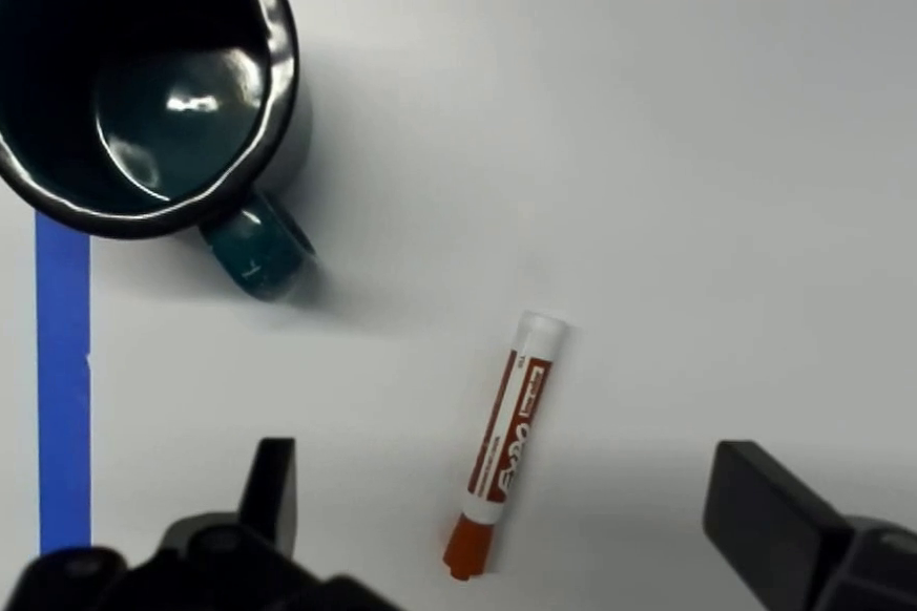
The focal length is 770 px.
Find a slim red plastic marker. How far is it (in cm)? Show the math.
Position in the image: (505, 453)
Edge pixels: (457, 580), (547, 316)
Size in the image = √((547 - 457)² + (580 - 316)²) = 279 px
Actual size ≈ 12.4 cm
Distance = focal length · actual size / size in the image = 770 · 12.4 / 279 = 34.2 cm
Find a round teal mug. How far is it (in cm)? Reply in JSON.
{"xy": [141, 121], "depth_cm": 31.5}
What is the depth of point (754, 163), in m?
0.319
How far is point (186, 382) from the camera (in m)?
0.344
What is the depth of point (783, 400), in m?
0.335
